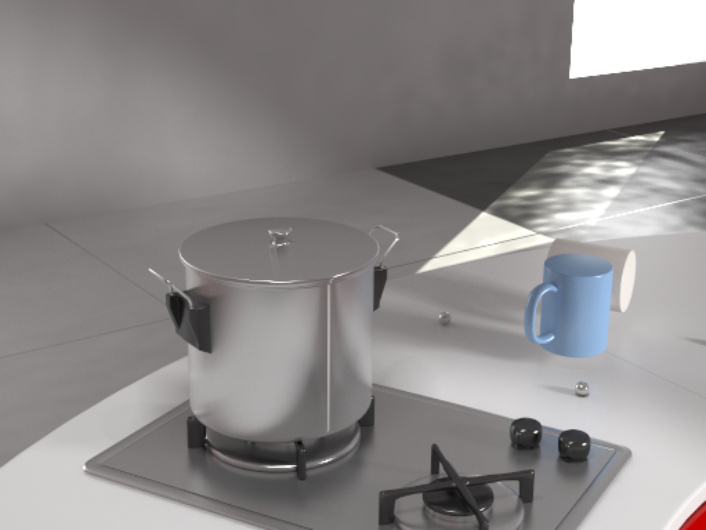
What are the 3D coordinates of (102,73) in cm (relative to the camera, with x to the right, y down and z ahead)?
(-93, -72, 469)

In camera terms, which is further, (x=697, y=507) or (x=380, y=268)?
(x=380, y=268)

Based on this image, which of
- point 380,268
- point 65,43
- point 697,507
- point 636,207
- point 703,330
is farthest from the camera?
point 636,207

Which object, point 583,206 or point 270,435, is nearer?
point 270,435

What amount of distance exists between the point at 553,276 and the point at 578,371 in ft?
0.39

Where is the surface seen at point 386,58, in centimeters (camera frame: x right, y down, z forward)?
(15, -91, 540)

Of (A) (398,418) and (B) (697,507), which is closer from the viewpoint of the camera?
(B) (697,507)

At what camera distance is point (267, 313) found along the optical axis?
3.66 feet

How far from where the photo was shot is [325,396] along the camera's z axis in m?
1.16

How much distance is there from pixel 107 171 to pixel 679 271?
11.2ft

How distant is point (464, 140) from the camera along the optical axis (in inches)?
228

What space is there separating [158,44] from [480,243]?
1453 mm

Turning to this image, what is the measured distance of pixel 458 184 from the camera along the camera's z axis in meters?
5.31

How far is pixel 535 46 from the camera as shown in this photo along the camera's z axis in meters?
5.87

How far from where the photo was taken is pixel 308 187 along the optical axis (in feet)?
17.2

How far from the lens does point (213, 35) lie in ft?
16.1

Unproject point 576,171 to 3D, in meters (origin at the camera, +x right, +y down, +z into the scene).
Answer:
(1.02, -0.43, 5.53)

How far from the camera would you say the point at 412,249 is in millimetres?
4494

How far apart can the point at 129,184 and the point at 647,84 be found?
9.66ft

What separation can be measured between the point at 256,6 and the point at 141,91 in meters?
0.59

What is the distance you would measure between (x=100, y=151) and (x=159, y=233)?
427mm

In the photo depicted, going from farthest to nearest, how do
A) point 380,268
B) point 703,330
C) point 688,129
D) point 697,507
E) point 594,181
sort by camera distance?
point 688,129 > point 594,181 > point 703,330 > point 380,268 > point 697,507

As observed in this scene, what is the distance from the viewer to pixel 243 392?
3.77ft
